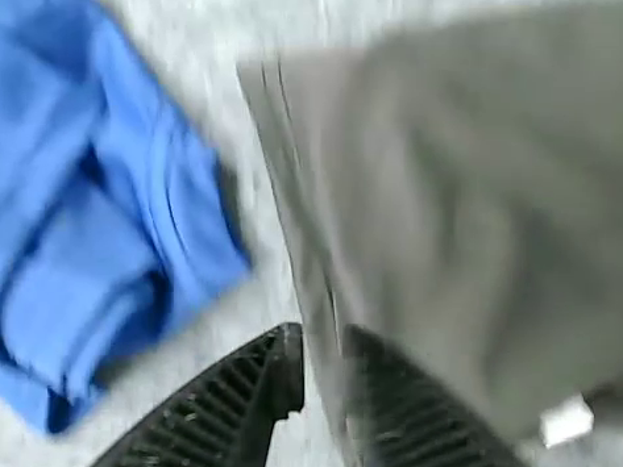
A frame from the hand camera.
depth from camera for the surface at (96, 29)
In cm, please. roughly 22.8 centimeters
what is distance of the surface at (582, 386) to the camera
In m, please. roughly 0.206 meters
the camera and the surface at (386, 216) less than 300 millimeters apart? yep
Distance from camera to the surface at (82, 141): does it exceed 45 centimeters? nope
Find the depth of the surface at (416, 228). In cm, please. roughly 21.2 centimeters
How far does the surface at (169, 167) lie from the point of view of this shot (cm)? roughly 21.1 centimeters
